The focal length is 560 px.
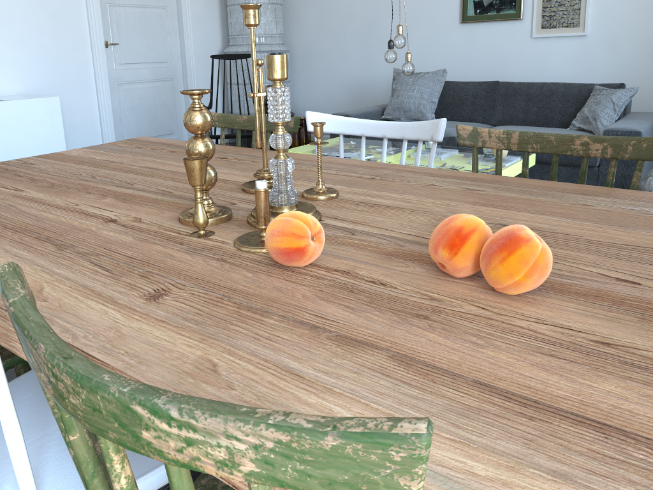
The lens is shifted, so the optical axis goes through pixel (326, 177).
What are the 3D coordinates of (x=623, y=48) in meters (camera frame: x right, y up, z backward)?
(2.33, 1.02, -4.40)

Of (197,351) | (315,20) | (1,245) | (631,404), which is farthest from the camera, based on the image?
(315,20)

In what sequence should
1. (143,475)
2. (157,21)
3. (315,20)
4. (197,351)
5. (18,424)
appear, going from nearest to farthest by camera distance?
(197,351) → (18,424) → (143,475) → (157,21) → (315,20)

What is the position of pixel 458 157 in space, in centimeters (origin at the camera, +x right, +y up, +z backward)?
(240, 36, -1019)

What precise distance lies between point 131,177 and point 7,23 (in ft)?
12.5

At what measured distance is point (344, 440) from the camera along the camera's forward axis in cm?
30

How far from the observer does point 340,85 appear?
6076mm

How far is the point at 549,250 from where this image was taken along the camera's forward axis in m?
0.69

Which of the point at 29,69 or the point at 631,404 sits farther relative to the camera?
the point at 29,69

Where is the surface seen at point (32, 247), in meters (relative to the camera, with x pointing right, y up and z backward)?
(-0.49, -0.12, -0.94)

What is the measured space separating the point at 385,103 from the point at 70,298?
5220mm

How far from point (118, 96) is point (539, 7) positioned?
3.89 metres

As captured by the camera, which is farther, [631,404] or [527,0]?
[527,0]

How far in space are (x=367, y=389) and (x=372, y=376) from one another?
0.07 ft

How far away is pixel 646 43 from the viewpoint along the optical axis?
431cm

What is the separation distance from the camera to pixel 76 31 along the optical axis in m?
4.91

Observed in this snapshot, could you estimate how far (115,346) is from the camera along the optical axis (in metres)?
0.60

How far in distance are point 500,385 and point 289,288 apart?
1.03 ft

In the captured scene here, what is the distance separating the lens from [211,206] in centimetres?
106

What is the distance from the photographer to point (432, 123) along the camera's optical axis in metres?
1.48

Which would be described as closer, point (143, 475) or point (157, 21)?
point (143, 475)

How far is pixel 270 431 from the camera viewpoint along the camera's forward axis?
318 mm

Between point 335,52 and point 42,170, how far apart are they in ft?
15.5
